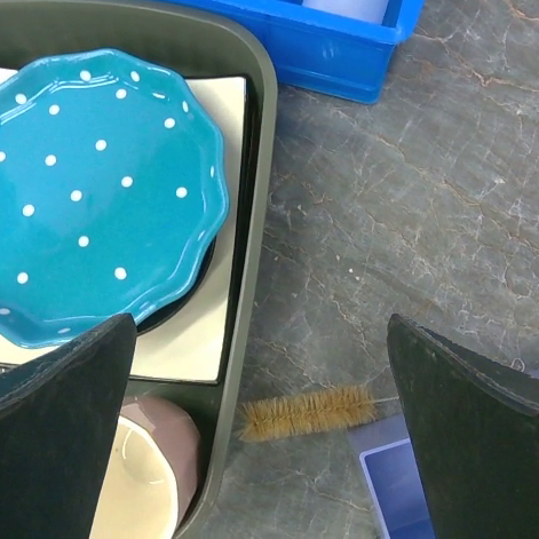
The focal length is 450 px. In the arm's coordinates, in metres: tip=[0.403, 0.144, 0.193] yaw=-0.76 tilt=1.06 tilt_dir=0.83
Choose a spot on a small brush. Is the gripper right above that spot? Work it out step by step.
Small brush: at (338, 407)
Going straight down, the gripper lands at: (268, 342)
Gap right in the picture ≈ 0.047 m
Gap up in the picture ≈ -0.044 m
Picture right, in the arm's axes = (cos(yaw), sin(yaw)) = (cos(-0.76), sin(-0.76)) = (0.725, -0.689)
Picture up, in the arm's axes = (-sin(yaw), cos(yaw)) = (0.689, 0.725)
Move = gap right * picture right + gap up * picture up = 0.047 * (0.725, -0.689) + (-0.044) * (0.689, 0.725) = (0.004, -0.064) m
Target = tip + move = (0.403, 0.144) + (0.004, -0.064) = (0.407, 0.080) m
Distance to move = sqrt(0.004^2 + (-0.064)^2) = 0.064 m
Lined up (within 0.02 m)? 0.064 >= 0.02, so no
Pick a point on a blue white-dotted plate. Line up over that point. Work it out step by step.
Blue white-dotted plate: at (78, 200)
Going straight down, the gripper lands at: (268, 342)
Gap right in the picture ≈ -0.122 m
Gap up in the picture ≈ 0.089 m
Picture right, in the arm's axes = (cos(yaw), sin(yaw)) = (cos(-0.76), sin(-0.76)) = (0.725, -0.689)
Picture up, in the arm's axes = (-sin(yaw), cos(yaw)) = (0.689, 0.725)
Move = gap right * picture right + gap up * picture up = -0.122 * (0.725, -0.689) + 0.089 * (0.689, 0.725) = (-0.027, 0.149) m
Target = tip + move = (0.403, 0.144) + (-0.027, 0.149) = (0.376, 0.293) m
Distance to move = sqrt((-0.027)^2 + 0.149^2) = 0.151 m
Lined up to begin with (within 0.02 m)? 0.151 >= 0.02, so no
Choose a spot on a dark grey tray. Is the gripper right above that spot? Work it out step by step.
Dark grey tray: at (9, 30)
Going straight down, the gripper lands at: (268, 342)
Gap right in the picture ≈ -0.188 m
Gap up in the picture ≈ 0.224 m
Picture right, in the arm's axes = (cos(yaw), sin(yaw)) = (cos(-0.76), sin(-0.76)) = (0.725, -0.689)
Picture up, in the arm's axes = (-sin(yaw), cos(yaw)) = (0.689, 0.725)
Move = gap right * picture right + gap up * picture up = -0.188 * (0.725, -0.689) + 0.224 * (0.689, 0.725) = (0.018, 0.292) m
Target = tip + move = (0.403, 0.144) + (0.018, 0.292) = (0.421, 0.436) m
Distance to move = sqrt(0.018^2 + 0.292^2) = 0.293 m
Lined up (within 0.02 m)? 0.293 >= 0.02, so no
